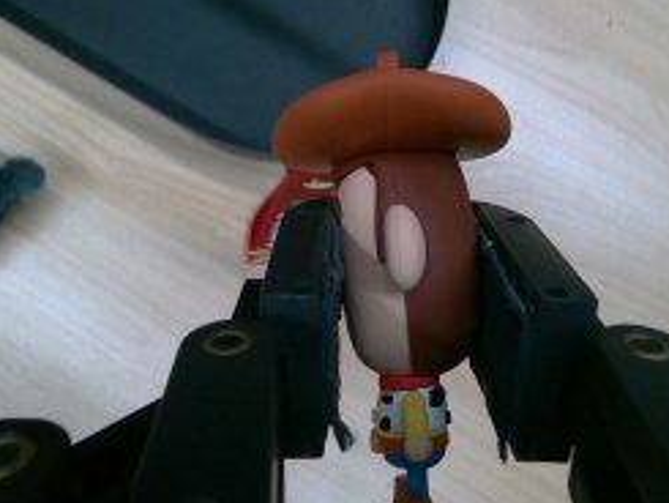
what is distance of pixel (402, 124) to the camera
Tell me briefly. About 3.7 inches from the camera.
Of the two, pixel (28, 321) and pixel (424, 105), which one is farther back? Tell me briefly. Pixel (28, 321) sits farther back.
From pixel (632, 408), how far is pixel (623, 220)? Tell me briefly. Roughly 10.4 inches.
